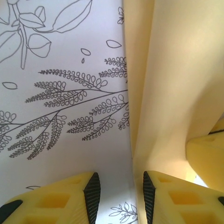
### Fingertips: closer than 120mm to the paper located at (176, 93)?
Yes

